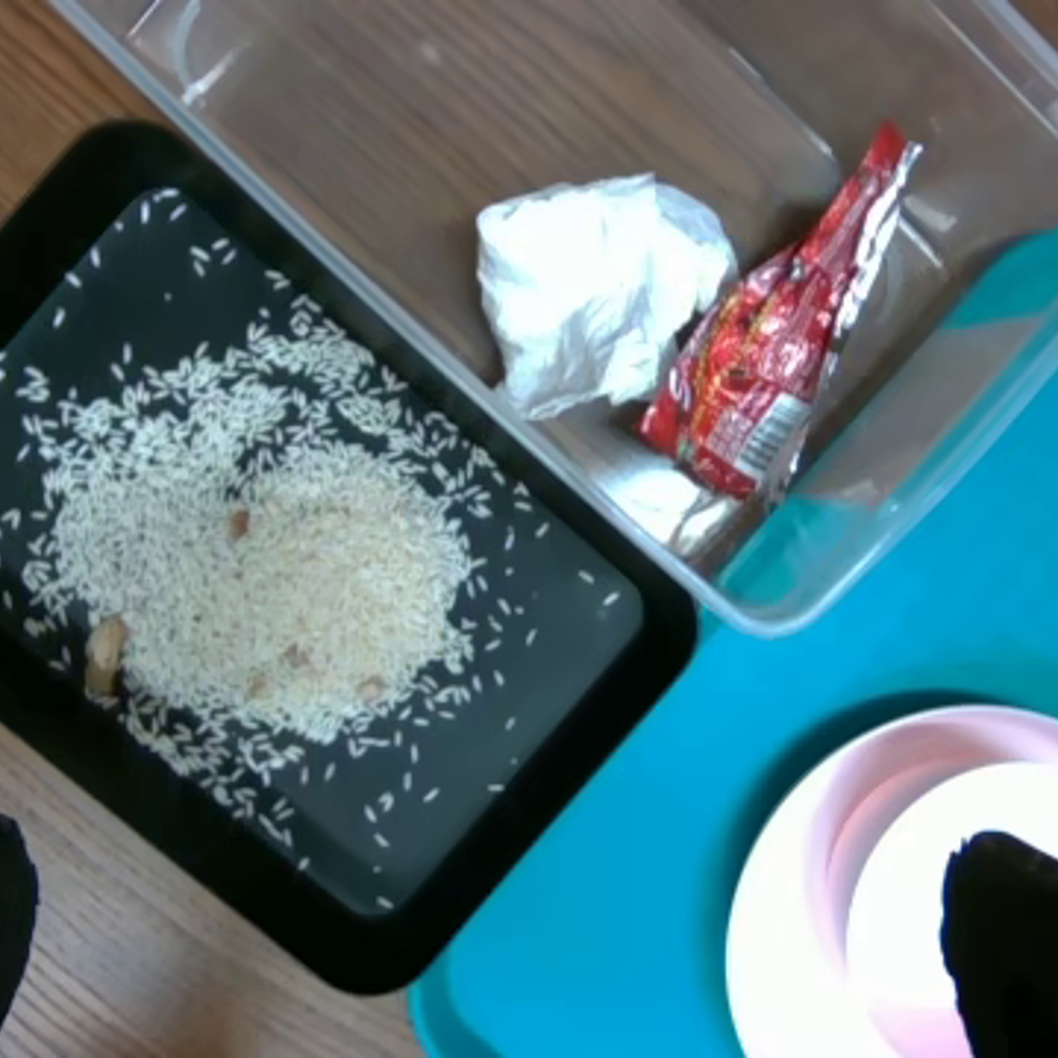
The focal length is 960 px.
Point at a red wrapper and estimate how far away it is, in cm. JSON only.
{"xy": [730, 412], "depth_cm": 32.8}
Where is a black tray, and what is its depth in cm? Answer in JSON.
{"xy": [362, 912], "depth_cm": 36.5}
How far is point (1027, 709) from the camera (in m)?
0.376
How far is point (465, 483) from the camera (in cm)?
36.0
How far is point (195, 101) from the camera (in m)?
0.348
